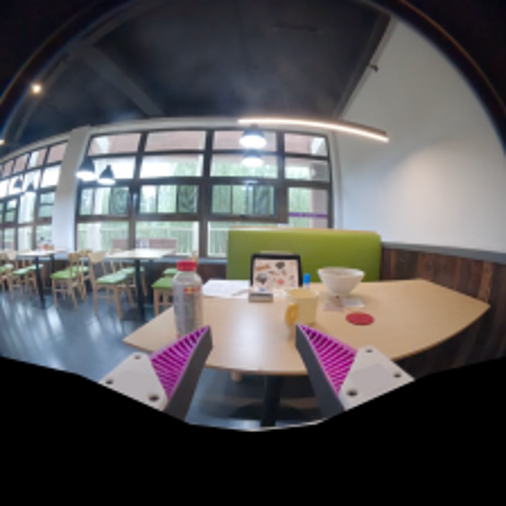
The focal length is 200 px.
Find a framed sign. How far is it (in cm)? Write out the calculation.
Pixel: (274, 274)
Endpoints: (251, 271), (301, 271)
Size in the image = 301 - 251 = 50 px
Actual size ~ 25.2 cm
Distance = focal length * actual size / size in the image = 200 * 25.2 / 50 = 100.8 cm
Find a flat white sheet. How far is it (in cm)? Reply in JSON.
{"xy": [224, 290], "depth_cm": 86.3}
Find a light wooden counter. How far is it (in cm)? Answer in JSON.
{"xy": [249, 335], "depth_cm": 44.9}
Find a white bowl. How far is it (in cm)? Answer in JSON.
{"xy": [342, 283], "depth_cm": 68.5}
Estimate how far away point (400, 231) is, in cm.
153.4
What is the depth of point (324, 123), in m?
1.16
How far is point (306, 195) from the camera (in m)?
3.36
